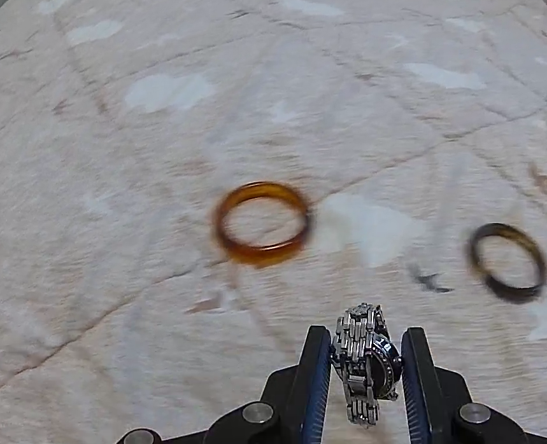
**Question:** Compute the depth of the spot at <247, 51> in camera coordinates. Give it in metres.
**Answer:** 0.476 metres

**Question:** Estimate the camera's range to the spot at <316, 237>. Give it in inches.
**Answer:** 11.5 inches

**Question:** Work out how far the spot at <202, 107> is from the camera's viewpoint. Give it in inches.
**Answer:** 15.4 inches

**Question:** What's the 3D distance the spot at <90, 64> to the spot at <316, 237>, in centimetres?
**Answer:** 40.2 centimetres

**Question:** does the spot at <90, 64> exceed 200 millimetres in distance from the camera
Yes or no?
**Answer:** yes

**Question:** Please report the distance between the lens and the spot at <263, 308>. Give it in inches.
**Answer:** 10.0 inches

